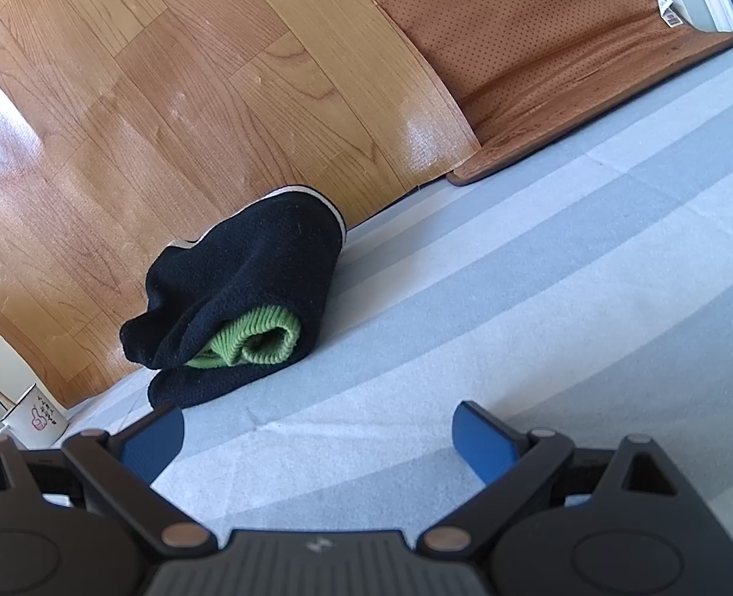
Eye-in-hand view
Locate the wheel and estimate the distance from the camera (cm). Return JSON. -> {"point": null, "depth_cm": null}
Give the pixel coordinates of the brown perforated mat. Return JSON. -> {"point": [534, 29]}
